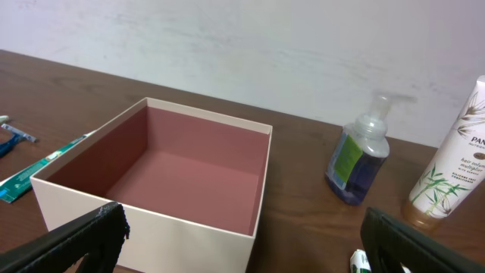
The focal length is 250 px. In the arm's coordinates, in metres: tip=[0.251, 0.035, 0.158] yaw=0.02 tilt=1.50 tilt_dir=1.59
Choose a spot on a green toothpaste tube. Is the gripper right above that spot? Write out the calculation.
Green toothpaste tube: at (16, 185)
Spot straight below the gripper: below the image
Offset right in the image ≈ -0.249 m
Offset up in the image ≈ 0.153 m
Image right, in the arm's axes = (cos(yaw), sin(yaw)) = (cos(0.02), sin(0.02)) = (1.000, 0.020)
Image up, in the arm's axes = (-sin(yaw), cos(yaw)) = (-0.020, 1.000)
Move = offset right · image right + offset up · image up = -0.249 · (1.000, 0.020) + 0.153 · (-0.020, 1.000) = (-0.252, 0.148) m
Goal = tip + move = (0.251, 0.035) + (-0.252, 0.148) = (-0.001, 0.183) m
Length of the move = √((-0.252)² + 0.148²) = 0.292 m
Lined up (within 0.02 m)? 0.292 ≥ 0.02, so no
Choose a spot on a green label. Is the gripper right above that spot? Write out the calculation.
Green label: at (351, 152)
Spot straight below the gripper: below the image
Offset right in the image ≈ 0.165 m
Offset up in the image ≈ 0.226 m
Image right, in the arm's axes = (cos(yaw), sin(yaw)) = (cos(0.02), sin(0.02)) = (1.000, 0.020)
Image up, in the arm's axes = (-sin(yaw), cos(yaw)) = (-0.020, 1.000)
Move = offset right · image right + offset up · image up = 0.165 · (1.000, 0.020) + 0.226 · (-0.020, 1.000) = (0.160, 0.229) m
Goal = tip + move = (0.251, 0.035) + (0.160, 0.229) = (0.411, 0.264) m
Length of the move = √(0.160² + 0.229²) = 0.279 m
Lined up (within 0.02 m)? 0.279 ≥ 0.02, so no
